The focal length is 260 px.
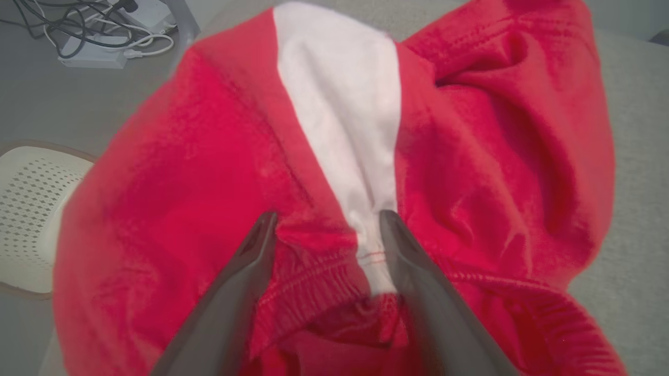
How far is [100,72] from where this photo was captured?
0.66 m

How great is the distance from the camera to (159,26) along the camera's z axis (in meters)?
0.68

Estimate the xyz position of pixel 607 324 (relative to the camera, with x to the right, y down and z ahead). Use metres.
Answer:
(0.150, 0.069, 0.132)

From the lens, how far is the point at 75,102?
0.63 meters

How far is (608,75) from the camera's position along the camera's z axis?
19.5 centimetres

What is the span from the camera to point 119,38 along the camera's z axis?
659 millimetres

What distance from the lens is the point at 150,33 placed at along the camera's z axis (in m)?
0.68

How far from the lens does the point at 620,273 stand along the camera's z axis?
0.14m

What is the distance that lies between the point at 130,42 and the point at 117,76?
0.10m

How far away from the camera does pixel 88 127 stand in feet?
1.97

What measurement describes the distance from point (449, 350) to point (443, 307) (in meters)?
0.01

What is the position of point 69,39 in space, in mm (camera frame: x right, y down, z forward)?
(-743, -447, 661)

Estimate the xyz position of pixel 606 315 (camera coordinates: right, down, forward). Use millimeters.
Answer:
(150, 64, 133)

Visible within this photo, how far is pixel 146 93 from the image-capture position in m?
0.62

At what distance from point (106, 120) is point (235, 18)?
59.5 centimetres
